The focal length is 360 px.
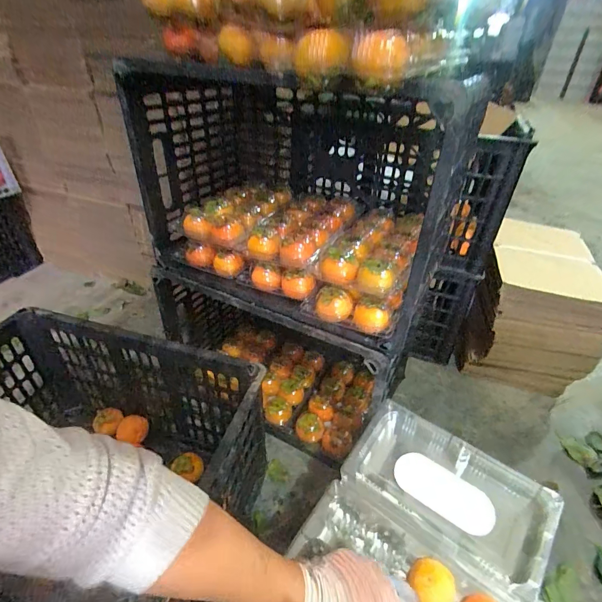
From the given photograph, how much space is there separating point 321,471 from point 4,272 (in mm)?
1321

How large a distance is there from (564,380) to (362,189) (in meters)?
0.694

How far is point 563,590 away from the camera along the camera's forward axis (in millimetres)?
587

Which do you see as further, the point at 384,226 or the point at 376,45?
the point at 384,226

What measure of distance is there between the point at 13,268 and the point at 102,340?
96.6cm

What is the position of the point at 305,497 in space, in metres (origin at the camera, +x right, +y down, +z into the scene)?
(0.008, 0.378, 0.691)

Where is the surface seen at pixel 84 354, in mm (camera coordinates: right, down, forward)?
(-423, 105, 700)

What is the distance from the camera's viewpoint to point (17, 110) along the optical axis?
3.585 ft

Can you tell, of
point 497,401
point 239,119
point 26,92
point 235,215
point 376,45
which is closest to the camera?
point 376,45

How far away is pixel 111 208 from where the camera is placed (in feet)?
3.723

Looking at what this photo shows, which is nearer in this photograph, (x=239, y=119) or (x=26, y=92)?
(x=239, y=119)

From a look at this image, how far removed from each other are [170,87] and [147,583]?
0.704 metres

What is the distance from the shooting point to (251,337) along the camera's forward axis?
98.5cm

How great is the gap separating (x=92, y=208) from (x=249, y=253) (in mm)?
858

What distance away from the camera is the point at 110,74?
835mm

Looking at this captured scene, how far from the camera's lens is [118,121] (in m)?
0.939

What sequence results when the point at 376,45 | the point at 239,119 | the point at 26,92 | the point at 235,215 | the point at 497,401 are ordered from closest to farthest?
the point at 376,45
the point at 235,215
the point at 239,119
the point at 497,401
the point at 26,92

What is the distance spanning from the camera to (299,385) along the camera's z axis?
0.844 metres

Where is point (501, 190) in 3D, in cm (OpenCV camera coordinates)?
(40.1, -22.0, 71.4)

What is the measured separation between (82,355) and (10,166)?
0.954 meters

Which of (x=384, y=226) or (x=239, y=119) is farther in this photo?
(x=239, y=119)

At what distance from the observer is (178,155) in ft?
2.243

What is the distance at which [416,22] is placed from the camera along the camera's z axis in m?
0.307
